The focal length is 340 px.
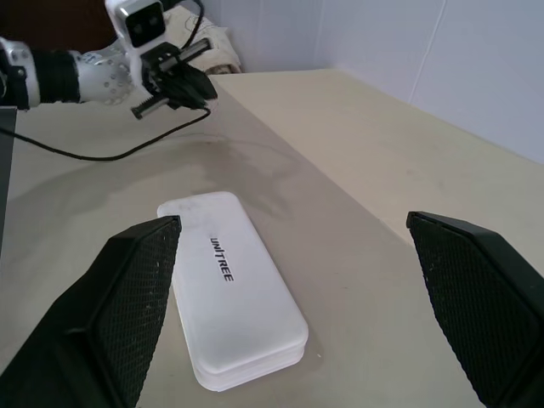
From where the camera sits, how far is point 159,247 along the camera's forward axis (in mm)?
85

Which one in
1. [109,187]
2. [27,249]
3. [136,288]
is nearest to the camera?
[136,288]

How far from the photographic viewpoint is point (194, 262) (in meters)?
0.298

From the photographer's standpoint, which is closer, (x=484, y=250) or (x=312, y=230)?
(x=484, y=250)

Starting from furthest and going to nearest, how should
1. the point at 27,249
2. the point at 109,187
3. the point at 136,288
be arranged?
1. the point at 109,187
2. the point at 27,249
3. the point at 136,288

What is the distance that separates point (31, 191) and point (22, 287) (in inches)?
5.37

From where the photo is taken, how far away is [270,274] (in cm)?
28.6

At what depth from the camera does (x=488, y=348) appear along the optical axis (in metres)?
0.066

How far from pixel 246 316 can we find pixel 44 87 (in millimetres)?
329

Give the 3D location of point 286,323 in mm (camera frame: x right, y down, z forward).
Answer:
(15, 91, 252)

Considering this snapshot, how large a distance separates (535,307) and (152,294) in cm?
7.7

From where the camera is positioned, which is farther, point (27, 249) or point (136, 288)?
point (27, 249)

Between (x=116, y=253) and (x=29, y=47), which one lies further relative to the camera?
(x=29, y=47)

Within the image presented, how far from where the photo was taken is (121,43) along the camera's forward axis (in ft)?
1.191

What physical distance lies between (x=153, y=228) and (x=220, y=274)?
0.694 feet

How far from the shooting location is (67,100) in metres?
0.390

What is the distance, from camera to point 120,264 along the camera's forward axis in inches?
2.62

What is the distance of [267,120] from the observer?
593mm

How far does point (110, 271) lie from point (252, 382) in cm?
19.8

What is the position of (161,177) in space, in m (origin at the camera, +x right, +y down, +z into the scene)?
(-0.130, -0.032, 0.408)

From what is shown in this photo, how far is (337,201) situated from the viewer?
0.413 m

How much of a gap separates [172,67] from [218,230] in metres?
0.182

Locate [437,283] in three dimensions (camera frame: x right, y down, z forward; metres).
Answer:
(0.044, 0.021, 0.085)
